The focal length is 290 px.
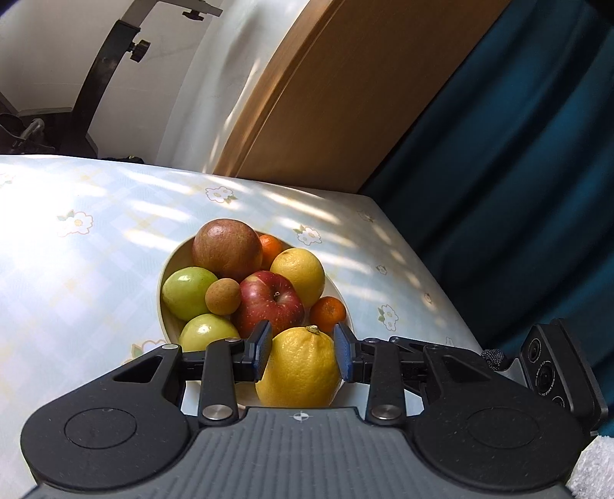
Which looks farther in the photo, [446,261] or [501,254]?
[446,261]

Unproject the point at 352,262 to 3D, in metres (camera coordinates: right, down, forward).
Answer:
(0.071, 0.004, 0.421)

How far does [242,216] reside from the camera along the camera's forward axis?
359 mm

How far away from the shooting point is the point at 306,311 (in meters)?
0.288

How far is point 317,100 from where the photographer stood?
39.4 centimetres

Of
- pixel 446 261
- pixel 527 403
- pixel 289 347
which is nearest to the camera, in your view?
pixel 527 403

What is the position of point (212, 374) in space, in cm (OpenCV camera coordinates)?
(-2.7, 3.4, 7.7)

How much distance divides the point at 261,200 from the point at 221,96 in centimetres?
29.6

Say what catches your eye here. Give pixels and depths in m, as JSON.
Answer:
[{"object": "flowered tablecloth", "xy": [96, 238], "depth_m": 0.218}, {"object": "large yellow citrus", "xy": [299, 368], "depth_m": 0.134}, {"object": "russet apple", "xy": [227, 247], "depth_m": 0.228}]

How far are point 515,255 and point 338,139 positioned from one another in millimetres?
437

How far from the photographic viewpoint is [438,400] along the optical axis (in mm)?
61

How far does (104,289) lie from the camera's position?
197 millimetres

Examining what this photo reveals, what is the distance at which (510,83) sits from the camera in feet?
1.319

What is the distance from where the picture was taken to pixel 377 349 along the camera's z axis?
0.316ft

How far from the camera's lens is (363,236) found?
49.8 centimetres

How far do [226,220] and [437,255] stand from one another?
51.9 cm

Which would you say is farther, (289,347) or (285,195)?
(285,195)

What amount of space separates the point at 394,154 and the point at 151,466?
2.157 feet
